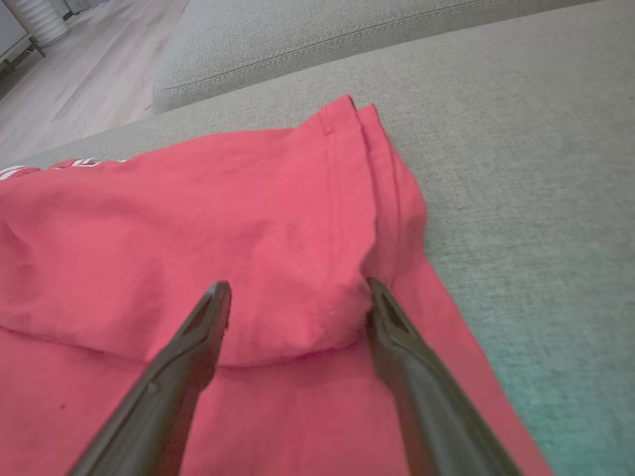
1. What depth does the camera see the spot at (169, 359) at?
7 centimeters
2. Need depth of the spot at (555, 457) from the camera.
8 centimeters
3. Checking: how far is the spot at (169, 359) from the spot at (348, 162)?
10 centimeters
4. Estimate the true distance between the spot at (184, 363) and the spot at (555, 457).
9 centimeters
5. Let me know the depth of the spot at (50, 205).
15 centimeters
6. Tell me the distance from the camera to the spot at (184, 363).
7 centimeters
